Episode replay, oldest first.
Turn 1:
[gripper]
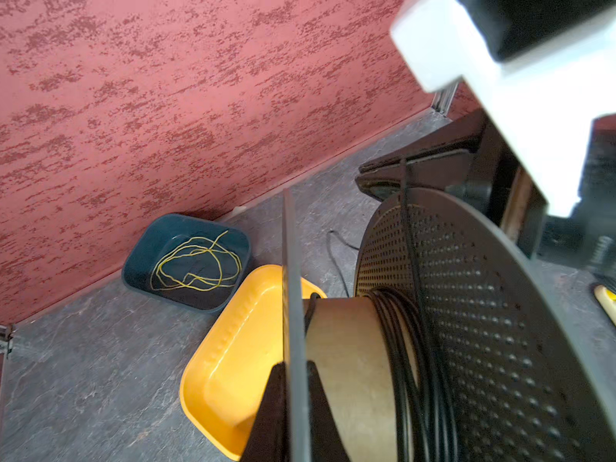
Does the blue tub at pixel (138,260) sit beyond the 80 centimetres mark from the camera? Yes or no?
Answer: No
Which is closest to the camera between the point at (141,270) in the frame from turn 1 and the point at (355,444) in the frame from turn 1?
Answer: The point at (355,444) in the frame from turn 1
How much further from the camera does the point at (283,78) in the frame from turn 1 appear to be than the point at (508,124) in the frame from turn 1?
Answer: 38.4 centimetres
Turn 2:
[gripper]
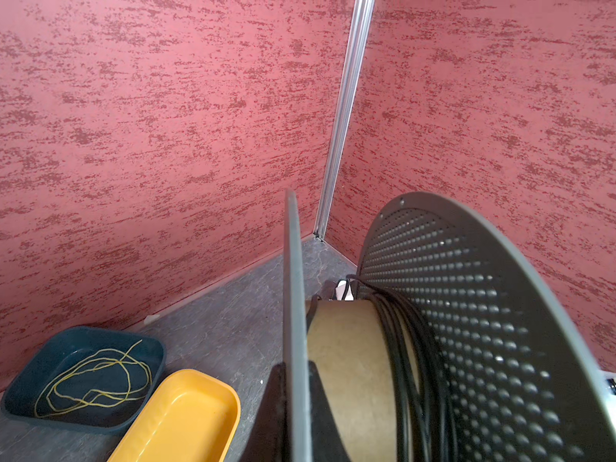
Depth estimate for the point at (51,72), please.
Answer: 32.6 centimetres
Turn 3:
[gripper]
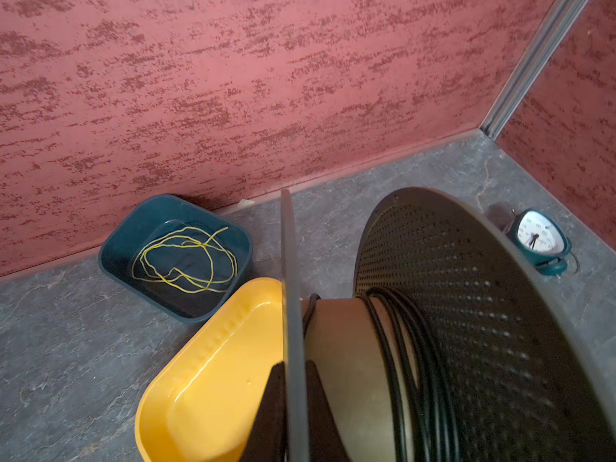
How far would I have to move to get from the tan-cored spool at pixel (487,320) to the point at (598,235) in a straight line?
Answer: 69.8 centimetres
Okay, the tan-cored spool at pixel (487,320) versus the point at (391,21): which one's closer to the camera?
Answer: The tan-cored spool at pixel (487,320)
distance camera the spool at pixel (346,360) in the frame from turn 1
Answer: 10.9 centimetres
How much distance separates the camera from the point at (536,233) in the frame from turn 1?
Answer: 10.2 centimetres
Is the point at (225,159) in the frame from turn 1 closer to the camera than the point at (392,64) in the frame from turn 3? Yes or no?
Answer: No
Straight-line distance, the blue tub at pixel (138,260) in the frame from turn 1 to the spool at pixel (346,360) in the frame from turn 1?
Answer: 54.0 centimetres
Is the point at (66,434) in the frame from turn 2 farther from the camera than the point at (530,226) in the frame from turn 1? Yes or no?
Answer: Yes
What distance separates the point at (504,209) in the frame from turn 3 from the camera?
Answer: 53.2 centimetres
